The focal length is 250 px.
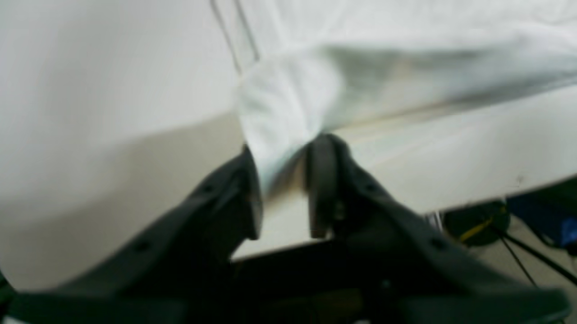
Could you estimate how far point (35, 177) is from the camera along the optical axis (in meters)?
0.22

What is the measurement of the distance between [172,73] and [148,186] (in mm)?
96

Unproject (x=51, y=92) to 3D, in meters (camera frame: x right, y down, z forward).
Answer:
(-0.206, -0.062, 0.205)

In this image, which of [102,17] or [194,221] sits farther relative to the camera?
[102,17]

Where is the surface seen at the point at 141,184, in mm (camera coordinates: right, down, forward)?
(-130, 17, 209)

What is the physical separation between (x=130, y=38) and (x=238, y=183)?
0.18 meters

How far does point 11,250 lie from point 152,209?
0.588ft

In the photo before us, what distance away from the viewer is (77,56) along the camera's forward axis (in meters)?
0.20

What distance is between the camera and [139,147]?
20.3 cm

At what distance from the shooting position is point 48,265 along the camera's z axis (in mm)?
243

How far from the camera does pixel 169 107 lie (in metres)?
0.19

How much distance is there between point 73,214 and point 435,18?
33.5 cm

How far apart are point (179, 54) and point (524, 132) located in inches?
9.91

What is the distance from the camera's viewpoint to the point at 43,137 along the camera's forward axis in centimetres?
21.4

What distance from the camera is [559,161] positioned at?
0.16 metres

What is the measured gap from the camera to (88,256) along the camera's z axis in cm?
23.2

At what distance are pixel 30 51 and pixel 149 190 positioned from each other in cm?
15.4

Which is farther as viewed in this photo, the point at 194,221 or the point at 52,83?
the point at 52,83

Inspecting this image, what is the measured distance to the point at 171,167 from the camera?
20.2 centimetres

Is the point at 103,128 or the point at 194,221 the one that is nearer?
the point at 194,221

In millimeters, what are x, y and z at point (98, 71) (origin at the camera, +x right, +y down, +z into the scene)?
(-158, -75, 196)
